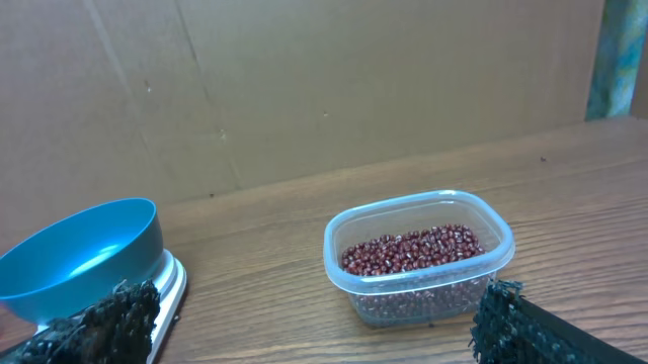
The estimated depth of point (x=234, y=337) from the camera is 12.7 inches.
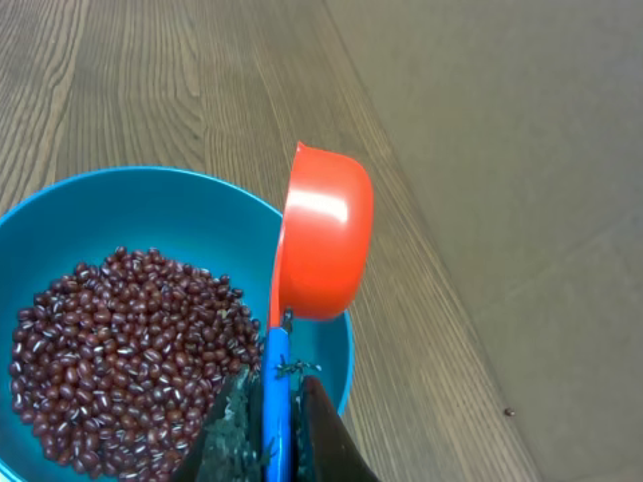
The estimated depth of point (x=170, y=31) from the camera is 20.3 inches.
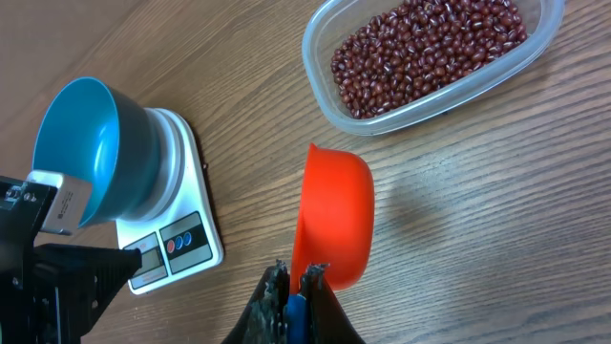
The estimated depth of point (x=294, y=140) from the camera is 12.8 inches.
